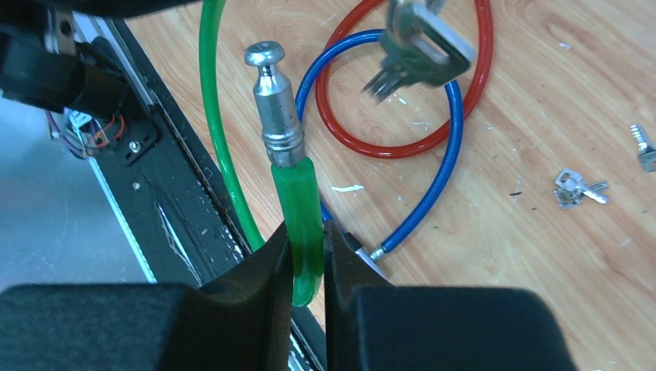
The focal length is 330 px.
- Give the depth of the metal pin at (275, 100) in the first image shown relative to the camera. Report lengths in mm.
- It's roughly 80 mm from the lens.
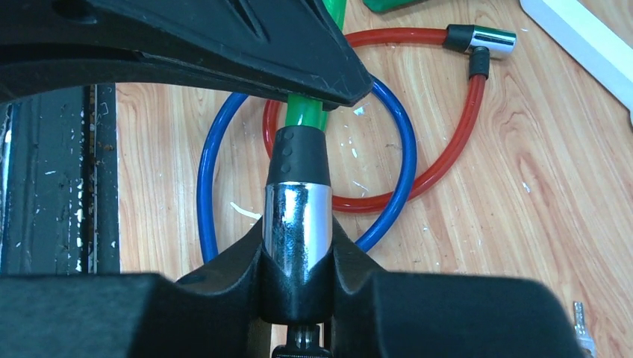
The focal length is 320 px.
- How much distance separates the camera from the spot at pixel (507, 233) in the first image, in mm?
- Somewhere near 301 mm.
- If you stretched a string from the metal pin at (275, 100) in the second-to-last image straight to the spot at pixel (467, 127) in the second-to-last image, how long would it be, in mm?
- Approximately 287 mm.
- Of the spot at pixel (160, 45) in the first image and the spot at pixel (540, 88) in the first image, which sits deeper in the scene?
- It's the spot at pixel (160, 45) in the first image.
